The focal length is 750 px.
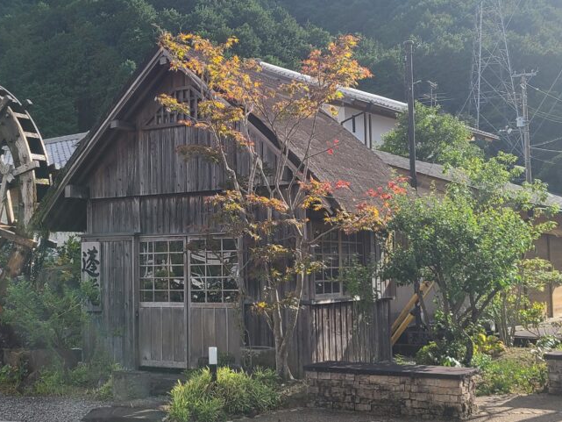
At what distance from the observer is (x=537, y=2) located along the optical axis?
6100 cm

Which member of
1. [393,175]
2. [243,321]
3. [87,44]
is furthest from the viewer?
[87,44]

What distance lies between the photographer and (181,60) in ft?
37.8

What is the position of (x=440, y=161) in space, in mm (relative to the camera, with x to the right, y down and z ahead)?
(5941, -1832, 28316)

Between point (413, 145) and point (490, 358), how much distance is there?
6291mm

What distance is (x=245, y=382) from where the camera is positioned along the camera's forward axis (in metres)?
10.1

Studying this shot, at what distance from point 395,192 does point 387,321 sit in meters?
3.49

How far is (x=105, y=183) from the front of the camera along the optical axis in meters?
13.5

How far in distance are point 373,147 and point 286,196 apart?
20348mm

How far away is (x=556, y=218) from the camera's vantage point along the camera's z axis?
801 inches

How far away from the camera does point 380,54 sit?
168ft

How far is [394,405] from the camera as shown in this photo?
9528mm

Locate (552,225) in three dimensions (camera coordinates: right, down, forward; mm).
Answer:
(4771, 262, 13442)

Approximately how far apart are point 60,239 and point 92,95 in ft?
82.6

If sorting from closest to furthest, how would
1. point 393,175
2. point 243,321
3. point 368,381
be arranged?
point 368,381, point 243,321, point 393,175

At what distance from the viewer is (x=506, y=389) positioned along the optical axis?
36.3 feet

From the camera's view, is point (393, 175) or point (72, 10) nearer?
point (393, 175)

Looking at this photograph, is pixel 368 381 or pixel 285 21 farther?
pixel 285 21

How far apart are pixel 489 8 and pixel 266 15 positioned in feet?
57.7

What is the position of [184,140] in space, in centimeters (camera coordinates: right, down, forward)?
(-165, -120, 1279)

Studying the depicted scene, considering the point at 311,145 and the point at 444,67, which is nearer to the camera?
the point at 311,145

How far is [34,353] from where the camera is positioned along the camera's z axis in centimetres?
1230

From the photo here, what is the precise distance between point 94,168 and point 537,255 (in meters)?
12.4
